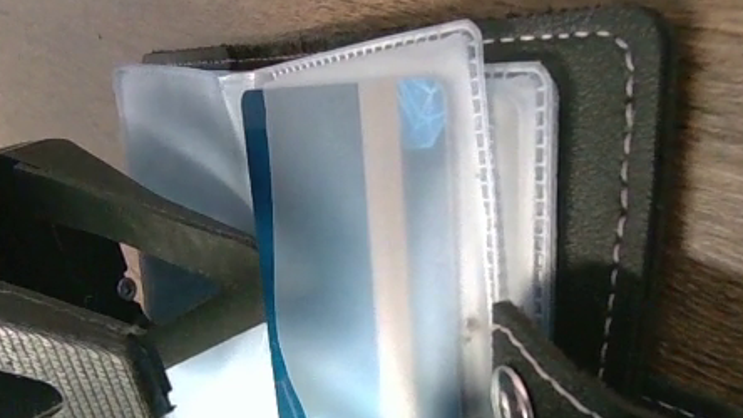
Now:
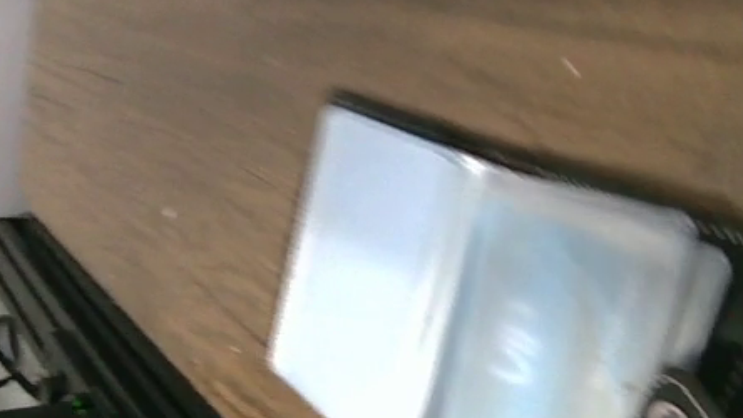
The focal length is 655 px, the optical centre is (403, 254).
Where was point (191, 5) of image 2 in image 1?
out of view
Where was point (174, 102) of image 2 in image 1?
[41, 23]
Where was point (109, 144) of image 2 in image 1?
[13, 87]
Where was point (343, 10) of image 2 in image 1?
out of view
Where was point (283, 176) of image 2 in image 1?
hidden
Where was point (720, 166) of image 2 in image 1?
out of view
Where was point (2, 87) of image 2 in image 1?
out of view
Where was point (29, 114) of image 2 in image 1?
out of view
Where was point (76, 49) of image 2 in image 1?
out of view
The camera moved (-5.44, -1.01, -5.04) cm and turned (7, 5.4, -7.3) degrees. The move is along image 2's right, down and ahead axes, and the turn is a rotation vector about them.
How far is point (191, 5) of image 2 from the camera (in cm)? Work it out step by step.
Match in image 1: out of view, so can't triangulate
Depth: about 30.6 cm
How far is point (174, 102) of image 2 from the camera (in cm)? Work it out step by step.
Match in image 1: (41, 23)
Lens distortion: small
Corrected for the turn = (41, 23) rotated by (-7, -5.4, 7.3) degrees = (1, 51)
Parallax in x = 1 - 174 = -173 px
Pixels from centre = 1 - 403 = -402 px
Depth = (focal length * move right - pixels from centre * move ahead) / parallax = (655 * (-5.44) - (-402) * (-5.04)) / (-173) = (-3563.2 - 2026.08) / (-173) = -5589.28 / (-173) = 32.3 cm
